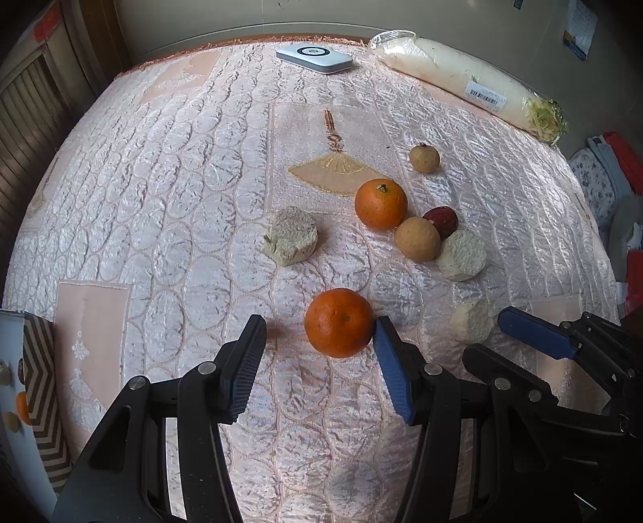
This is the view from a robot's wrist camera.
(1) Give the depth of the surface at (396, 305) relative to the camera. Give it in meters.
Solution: I'd estimate 0.138 m.
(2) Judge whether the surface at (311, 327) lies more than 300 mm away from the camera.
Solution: no
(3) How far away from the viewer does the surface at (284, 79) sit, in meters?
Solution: About 0.228 m.
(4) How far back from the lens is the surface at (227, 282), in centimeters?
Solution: Looks like 13.7 cm.
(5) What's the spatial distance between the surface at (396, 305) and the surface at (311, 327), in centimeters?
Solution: Somewhere around 5.6 cm.
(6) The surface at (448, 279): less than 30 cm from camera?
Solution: yes
